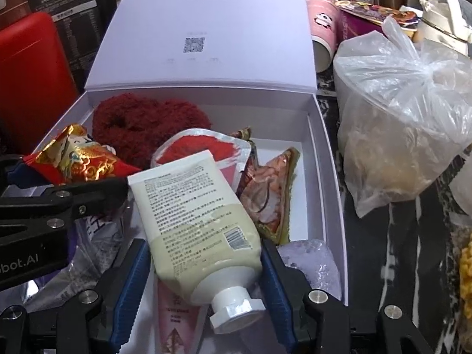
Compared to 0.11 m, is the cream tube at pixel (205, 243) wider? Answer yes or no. no
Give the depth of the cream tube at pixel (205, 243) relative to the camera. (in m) around 0.109 m
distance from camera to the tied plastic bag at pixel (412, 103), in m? around 0.130 m
